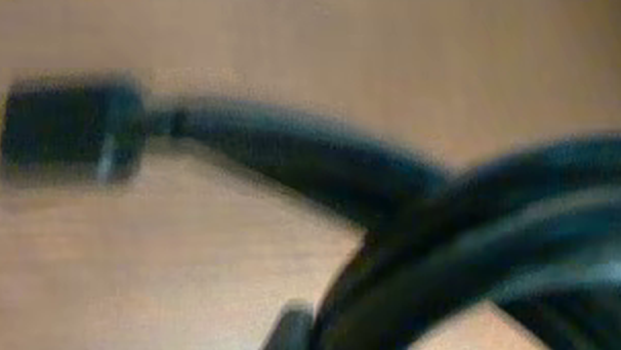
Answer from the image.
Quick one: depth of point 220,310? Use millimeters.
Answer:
around 373 millimeters
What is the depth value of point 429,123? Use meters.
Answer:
around 0.513 meters
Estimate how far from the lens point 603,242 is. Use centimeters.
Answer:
around 7.2 centimeters
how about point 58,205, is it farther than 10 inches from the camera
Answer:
yes
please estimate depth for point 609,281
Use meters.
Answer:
around 0.074 meters
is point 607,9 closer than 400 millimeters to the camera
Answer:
no
